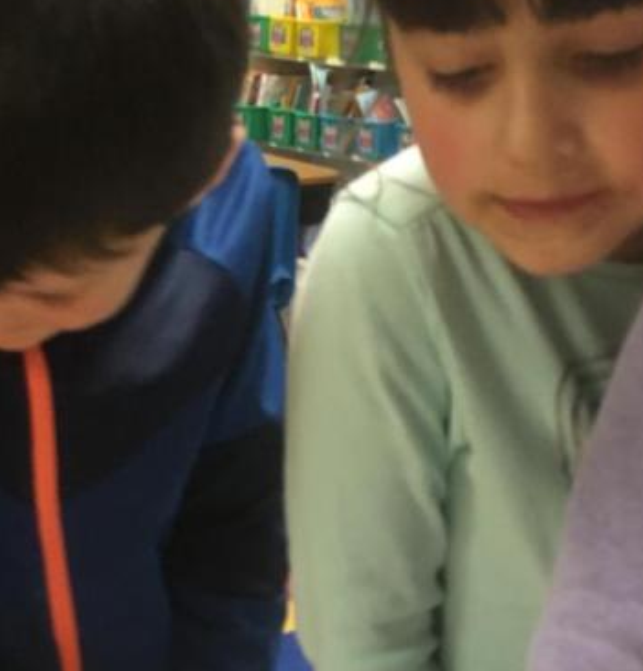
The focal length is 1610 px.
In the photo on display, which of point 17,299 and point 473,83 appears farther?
point 17,299

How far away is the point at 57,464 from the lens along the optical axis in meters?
0.95

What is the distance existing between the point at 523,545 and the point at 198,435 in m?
0.26

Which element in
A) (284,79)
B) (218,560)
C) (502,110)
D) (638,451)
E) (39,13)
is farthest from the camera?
(284,79)

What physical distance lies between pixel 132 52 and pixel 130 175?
0.06m

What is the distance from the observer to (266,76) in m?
4.72

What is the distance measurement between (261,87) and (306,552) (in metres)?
3.99

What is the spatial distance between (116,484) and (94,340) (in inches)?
3.6

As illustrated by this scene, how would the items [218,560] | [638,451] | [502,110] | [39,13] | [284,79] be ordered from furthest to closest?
1. [284,79]
2. [218,560]
3. [39,13]
4. [502,110]
5. [638,451]

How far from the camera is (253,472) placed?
1026mm

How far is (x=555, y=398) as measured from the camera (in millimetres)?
767

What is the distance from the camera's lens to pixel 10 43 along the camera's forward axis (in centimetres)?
76

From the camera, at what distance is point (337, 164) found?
411cm

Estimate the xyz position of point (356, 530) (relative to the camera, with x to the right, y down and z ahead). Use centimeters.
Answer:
(2, 10, 82)

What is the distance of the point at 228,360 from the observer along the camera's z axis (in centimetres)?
98

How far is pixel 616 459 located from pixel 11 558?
0.53 meters

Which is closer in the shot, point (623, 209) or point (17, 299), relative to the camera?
point (623, 209)

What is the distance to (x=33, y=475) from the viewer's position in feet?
3.10

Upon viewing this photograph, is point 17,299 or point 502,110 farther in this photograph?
point 17,299

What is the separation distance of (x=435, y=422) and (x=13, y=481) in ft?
0.92

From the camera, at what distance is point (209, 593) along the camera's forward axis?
1049 mm

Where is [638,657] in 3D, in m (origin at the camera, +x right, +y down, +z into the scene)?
(0.10, 0.10, 0.51)

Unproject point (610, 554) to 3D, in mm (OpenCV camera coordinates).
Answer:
(91, 70, 520)
